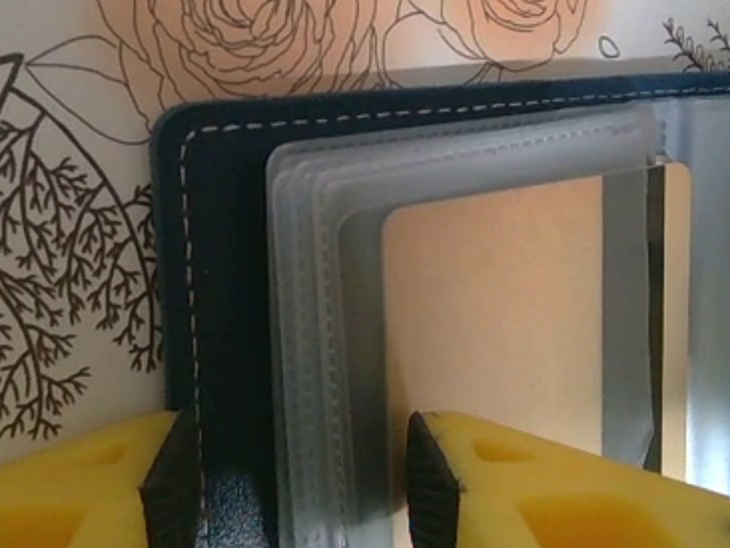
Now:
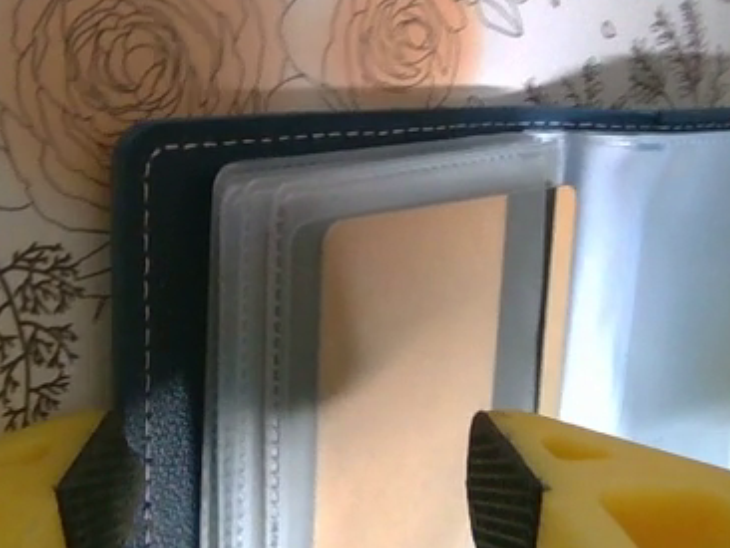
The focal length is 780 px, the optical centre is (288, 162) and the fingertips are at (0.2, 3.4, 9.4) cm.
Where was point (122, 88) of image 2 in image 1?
[237, 24]
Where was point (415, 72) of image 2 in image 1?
[541, 10]
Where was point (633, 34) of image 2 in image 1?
out of view
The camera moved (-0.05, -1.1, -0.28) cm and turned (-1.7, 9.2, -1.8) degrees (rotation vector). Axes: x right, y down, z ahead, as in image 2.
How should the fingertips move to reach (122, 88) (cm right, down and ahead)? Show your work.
Same point in image 1: (237, 24)
Lens distortion: small
With the camera's turn undone = (237, 24) rotated by (1.7, -9.2, 1.8) degrees = (113, -7)
Shift in y = -7 − 88 = -95 px
Pixels from centre = -7 − 162 = -169 px
Depth = (focal length × move down − pixels from centre × move ahead) / shift = (780 × (-1.1) − (-169) × (-0.28)) / (-95) = (-858 − 47.32) / (-95) = -905.32 / (-95) = 9.5 cm
Right of the camera = (x − centre x) × depth / focal length = (122 − 288) × 9.5 / 780 = -2.0 cm
Down from the camera = (y − centre y) × depth / focal length = (88 − 162) × 9.5 / 780 = -0.9 cm
From the fingertips = (right, down, depth) − fingertips = (-2.0, -0.9, 9.5) − (0.2, 3.4, 9.4) = (-2.2, -4.3, 0.1) cm
Between the fingers? no
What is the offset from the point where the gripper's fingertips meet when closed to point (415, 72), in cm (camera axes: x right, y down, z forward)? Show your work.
Same point in image 1: (541, 10)
Lens distortion: small
With the camera's turn undone = (541, 10) rotated by (1.7, -9.2, 1.8) degrees = (414, -2)
Shift in y = -2 − 72 = -74 px
Pixels from centre = -2 − 162 = -164 px
Depth = (focal length × move down − pixels from centre × move ahead) / shift = (780 × (-1.1) − (-164) × (-0.28)) / (-74) = (-858 − 45.92) / (-74) = -903.92 / (-74) = 12.2 cm
Right of the camera = (x − centre x) × depth / focal length = (415 − 288) × 12.2 / 780 = 2.0 cm
Down from the camera = (y − centre y) × depth / focal length = (72 − 162) × 12.2 / 780 = -1.4 cm
From the fingertips = (right, down, depth) − fingertips = (2.0, -1.4, 12.2) − (0.2, 3.4, 9.4) = (1.8, -4.8, 2.8) cm
Between the fingers? no
